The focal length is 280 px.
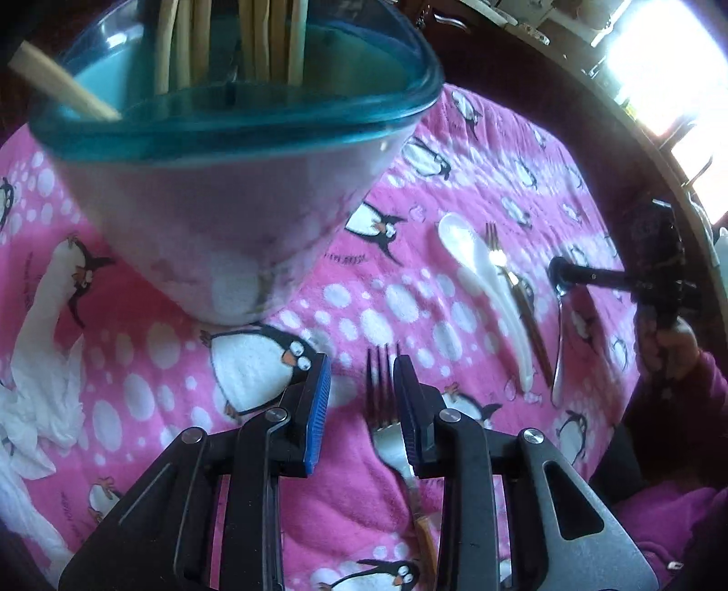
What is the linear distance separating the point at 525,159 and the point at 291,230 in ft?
1.35

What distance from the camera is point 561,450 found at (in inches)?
5.97

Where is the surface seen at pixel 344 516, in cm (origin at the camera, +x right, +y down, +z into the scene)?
(-0.7, 10.1, 10.0)

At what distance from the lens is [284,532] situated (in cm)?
8.9

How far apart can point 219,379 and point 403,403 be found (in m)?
0.08

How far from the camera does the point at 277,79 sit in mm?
85

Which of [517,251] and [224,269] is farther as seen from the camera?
[517,251]

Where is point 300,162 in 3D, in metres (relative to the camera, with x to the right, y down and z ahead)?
(-0.010, -0.022, 0.041)

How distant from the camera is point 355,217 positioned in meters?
0.18

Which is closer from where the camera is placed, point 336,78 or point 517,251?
point 336,78

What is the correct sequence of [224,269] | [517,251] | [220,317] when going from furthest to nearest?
[517,251] > [220,317] > [224,269]

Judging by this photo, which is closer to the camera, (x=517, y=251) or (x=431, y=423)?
(x=431, y=423)

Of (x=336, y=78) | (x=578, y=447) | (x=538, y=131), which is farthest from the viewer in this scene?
(x=538, y=131)

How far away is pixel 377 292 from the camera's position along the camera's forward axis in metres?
0.16

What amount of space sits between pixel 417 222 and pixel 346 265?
0.230 feet

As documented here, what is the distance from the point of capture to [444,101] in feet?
0.78

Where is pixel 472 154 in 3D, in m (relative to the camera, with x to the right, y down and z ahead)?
(0.128, -0.162, 0.271)

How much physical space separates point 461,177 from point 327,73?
0.645ft

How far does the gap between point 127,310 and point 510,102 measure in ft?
3.88

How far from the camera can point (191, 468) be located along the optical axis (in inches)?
2.11

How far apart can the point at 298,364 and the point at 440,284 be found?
104 millimetres

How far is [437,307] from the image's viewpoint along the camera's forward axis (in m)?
0.17

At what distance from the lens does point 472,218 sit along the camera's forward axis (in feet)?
0.73
